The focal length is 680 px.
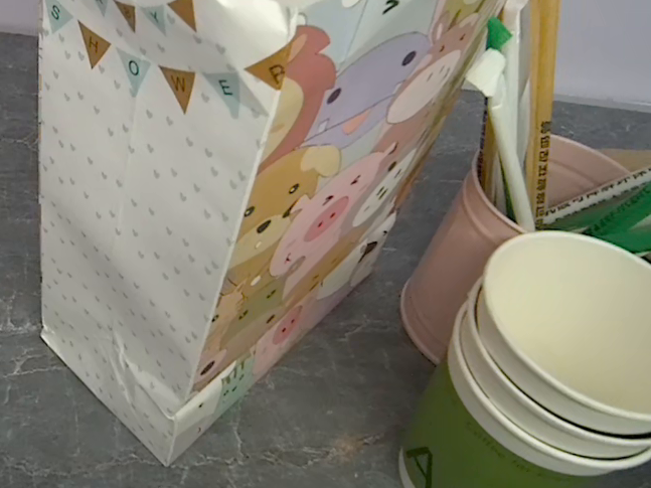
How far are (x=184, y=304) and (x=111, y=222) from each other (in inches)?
1.87

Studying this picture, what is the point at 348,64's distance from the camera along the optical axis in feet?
0.73

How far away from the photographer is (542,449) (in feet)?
1.06

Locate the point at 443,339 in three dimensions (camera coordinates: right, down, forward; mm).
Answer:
(64, 55, 469)

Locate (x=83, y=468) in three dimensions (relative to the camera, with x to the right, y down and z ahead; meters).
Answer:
(-0.131, 0.118, 0.358)

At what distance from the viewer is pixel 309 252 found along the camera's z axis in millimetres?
321

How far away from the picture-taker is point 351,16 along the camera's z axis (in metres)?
0.21

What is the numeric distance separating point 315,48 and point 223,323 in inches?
5.09

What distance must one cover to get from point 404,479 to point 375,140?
20.6cm

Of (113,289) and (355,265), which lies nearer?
(113,289)

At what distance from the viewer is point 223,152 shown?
23.1cm

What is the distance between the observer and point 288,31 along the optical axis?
19.4 centimetres

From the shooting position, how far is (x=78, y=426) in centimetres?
37.2

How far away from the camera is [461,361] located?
0.34 meters

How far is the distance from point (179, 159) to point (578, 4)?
0.56 m

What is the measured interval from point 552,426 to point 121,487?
205 mm

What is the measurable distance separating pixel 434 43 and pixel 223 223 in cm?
9.3

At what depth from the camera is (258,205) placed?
24.4 centimetres

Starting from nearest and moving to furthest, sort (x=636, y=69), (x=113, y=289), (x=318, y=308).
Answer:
(x=113, y=289), (x=318, y=308), (x=636, y=69)

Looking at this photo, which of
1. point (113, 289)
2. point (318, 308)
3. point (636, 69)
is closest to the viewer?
point (113, 289)

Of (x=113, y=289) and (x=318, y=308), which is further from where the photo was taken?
(x=318, y=308)

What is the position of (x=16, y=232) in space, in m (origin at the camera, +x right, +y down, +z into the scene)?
(-0.215, -0.007, 0.445)
